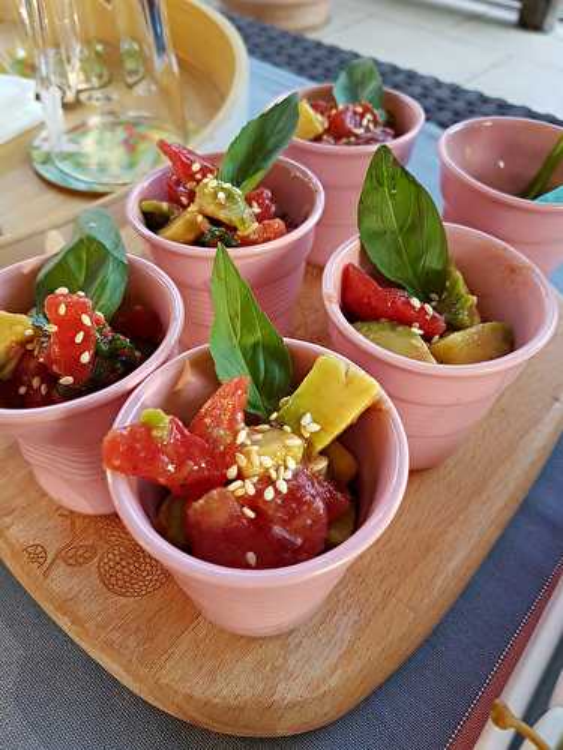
Which one is more distant from the lens: pixel column 188, row 390 or the pink ceramic cup seen at column 264, row 585? Pixel column 188, row 390
Pick the farther one: pixel column 529, row 467 or the green herb garnish seen at column 246, row 339. Pixel column 529, row 467
Is the diced tomato seen at column 260, row 525 nearer to the camera than pixel column 18, row 218, or the other way round? The diced tomato seen at column 260, row 525
What's the depth to the avocado piece seen at column 328, row 401, in inches? Roughly 10.5 in
